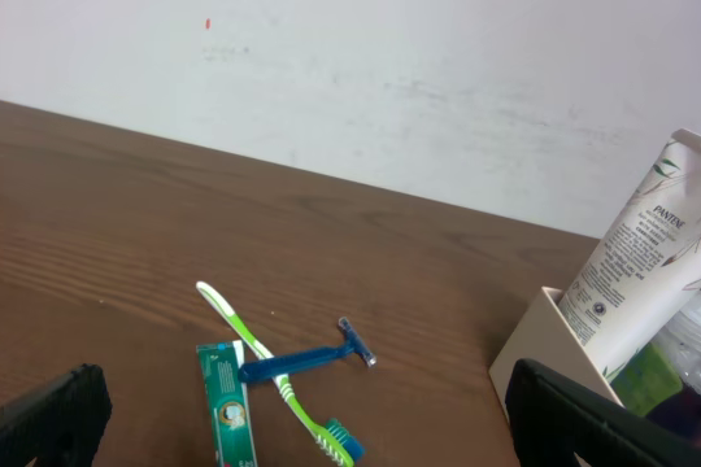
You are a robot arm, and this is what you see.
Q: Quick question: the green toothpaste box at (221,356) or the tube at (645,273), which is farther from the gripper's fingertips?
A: The tube.
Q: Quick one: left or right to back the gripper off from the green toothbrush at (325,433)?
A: Left.
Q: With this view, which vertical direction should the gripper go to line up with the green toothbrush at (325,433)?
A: Down.
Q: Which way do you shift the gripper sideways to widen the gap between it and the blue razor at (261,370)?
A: Right.
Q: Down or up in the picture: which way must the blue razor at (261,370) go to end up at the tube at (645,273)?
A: Up.
